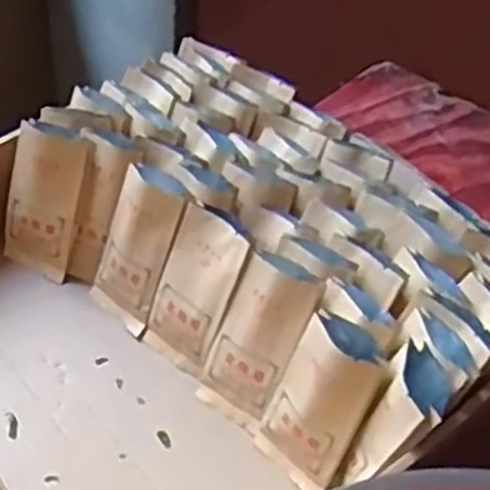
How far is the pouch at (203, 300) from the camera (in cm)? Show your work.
Opposite edges: (224, 212), (168, 358)
Physical size ≈ 10.0 cm
Apparent size = sqrt((224 - 168)^2 + (358 - 212)^2) = 156 px
Focal length ≈ 790 px
Distance = focal length * physical size / apparent size = 790 * 10.0 / 156 = 50.6 cm
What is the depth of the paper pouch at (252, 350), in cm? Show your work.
Opposite edges: (293, 262), (219, 411)
Physical size ≈ 10.1 cm
Apparent size = sqrt((293 - 219)^2 + (411 - 262)^2) = 166 px
Distance = focal length * physical size / apparent size = 790 * 10.1 / 166 = 48.1 cm
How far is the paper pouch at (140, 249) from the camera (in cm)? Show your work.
Opposite edges: (166, 172), (114, 314)
Physical size ≈ 10.1 cm
Apparent size = sqrt((166 - 114)^2 + (314 - 172)^2) = 151 px
Distance = focal length * physical size / apparent size = 790 * 10.1 / 151 = 52.8 cm
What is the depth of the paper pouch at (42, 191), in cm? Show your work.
Opposite edges: (57, 126), (32, 267)
Physical size ≈ 10.1 cm
Apparent size = sqrt((57 - 32)^2 + (267 - 126)^2) = 143 px
Distance = focal length * physical size / apparent size = 790 * 10.1 / 143 = 55.8 cm
